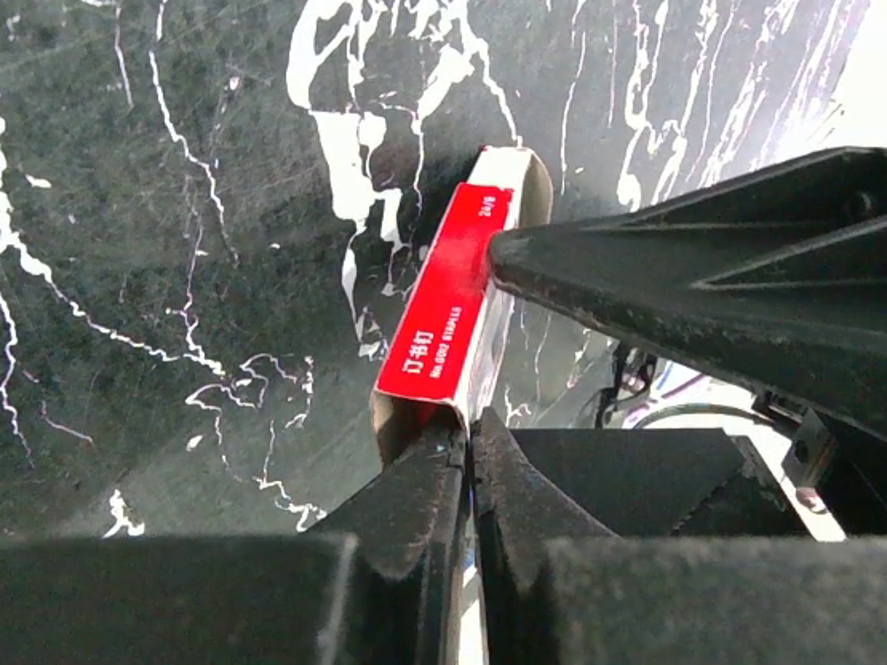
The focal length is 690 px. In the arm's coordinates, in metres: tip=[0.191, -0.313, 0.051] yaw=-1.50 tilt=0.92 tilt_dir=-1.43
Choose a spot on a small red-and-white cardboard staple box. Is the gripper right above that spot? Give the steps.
Small red-and-white cardboard staple box: pixel (441, 366)
Going straight down, the gripper lands at: (337, 335)
Error right in the picture ~ -0.008 m, after correcting for the viewing angle (in raw pixels, the point is right of the landing spot)
Error up in the picture ~ 0.026 m, after correcting for the viewing angle (in raw pixels, the point is below the landing spot)
Picture right, in the arm's axes = (cos(yaw), sin(yaw)) = (cos(-1.50), sin(-1.50)) = (0.071, -0.997)
Picture up, in the arm's axes = (-sin(yaw), cos(yaw)) = (0.997, 0.071)
Move = error right * picture right + error up * picture up = -0.008 * (0.071, -0.997) + 0.026 * (0.997, 0.071) = (0.025, 0.010) m
New position = tip + move = (0.191, -0.313) + (0.025, 0.010) = (0.216, -0.303) m
Distance to move = sqrt(0.025**2 + 0.010**2) = 0.027 m
Lined up (within 0.02 m)? 0.027 >= 0.02, so no
